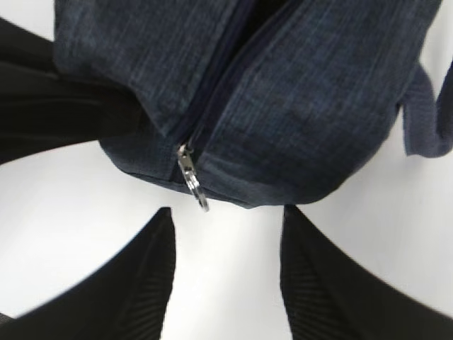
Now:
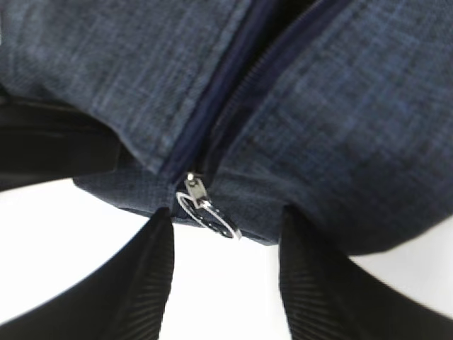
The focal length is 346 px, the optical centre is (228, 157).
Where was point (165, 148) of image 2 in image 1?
[183, 108]
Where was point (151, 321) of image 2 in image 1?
on the gripper
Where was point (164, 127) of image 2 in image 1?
[182, 92]
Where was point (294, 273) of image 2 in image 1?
on the gripper
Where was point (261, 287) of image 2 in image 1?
[246, 245]
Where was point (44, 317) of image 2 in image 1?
on the gripper
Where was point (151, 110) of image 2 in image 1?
[171, 81]
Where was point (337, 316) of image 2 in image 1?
on the gripper
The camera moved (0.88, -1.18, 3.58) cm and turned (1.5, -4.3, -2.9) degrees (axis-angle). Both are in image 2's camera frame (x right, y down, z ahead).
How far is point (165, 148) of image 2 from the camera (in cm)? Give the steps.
Match in image 1: (183, 108)
Lens distortion: small
With the camera's turn undone = (183, 108) rotated by (-1.5, 4.3, 2.9) degrees = (212, 116)
Disparity in x = 212 - 165 = 47 px
Pixels from centre = 212 - 228 = -16 px
Depth = (focal length * move right - pixels from centre * move ahead) / disparity = (346 * 0.88 - (-16) * 3.58) / 47 = (304.48 - (-57.28)) / 47 = 361.76 / 47 = 7.7 cm
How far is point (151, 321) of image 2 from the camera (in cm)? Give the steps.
Match in image 1: it moves with the camera, so can't triangulate
Depth ≈ 8.8 cm
